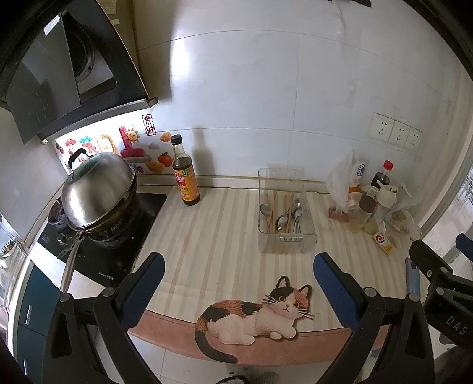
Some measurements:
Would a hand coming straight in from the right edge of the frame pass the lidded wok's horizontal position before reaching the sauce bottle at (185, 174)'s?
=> no
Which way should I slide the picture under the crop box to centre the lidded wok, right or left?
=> right
